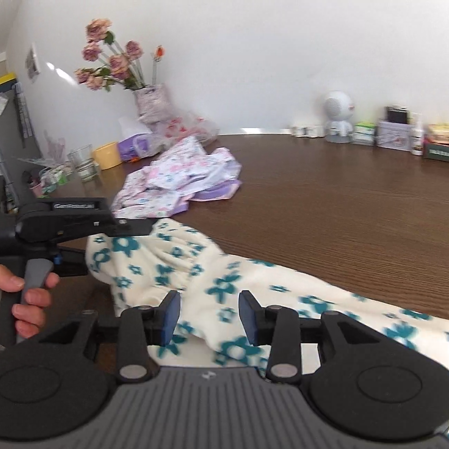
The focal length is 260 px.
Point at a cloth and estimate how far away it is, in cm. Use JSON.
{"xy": [159, 190], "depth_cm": 42.7}
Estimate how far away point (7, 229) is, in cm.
16.8
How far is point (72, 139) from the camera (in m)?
1.687
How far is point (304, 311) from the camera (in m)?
0.175
